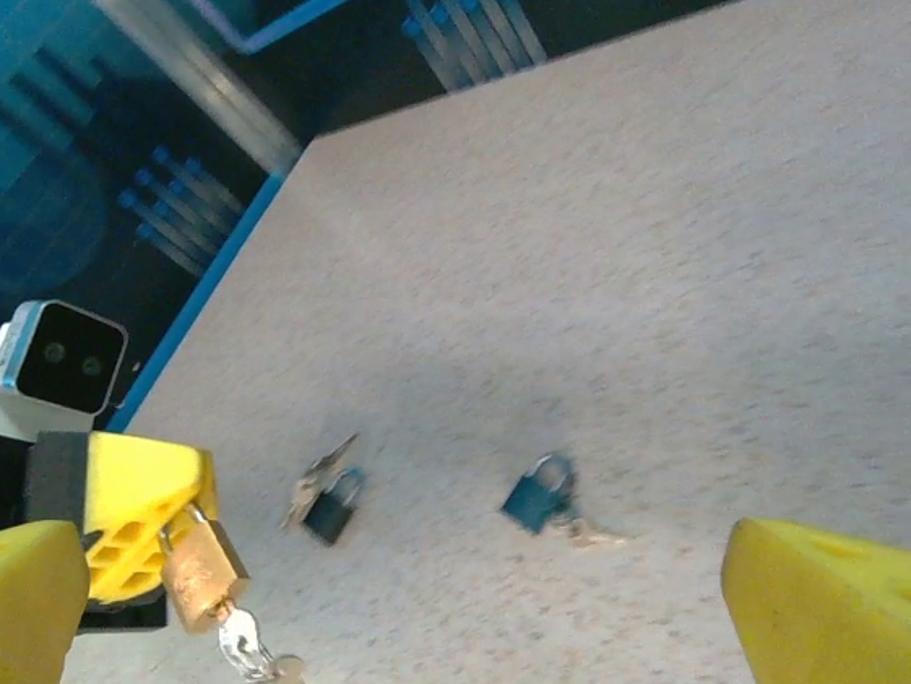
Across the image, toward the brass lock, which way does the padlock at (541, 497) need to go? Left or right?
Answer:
left
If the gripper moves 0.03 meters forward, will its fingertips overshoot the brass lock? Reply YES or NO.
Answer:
NO
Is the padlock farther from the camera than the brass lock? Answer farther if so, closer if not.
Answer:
farther
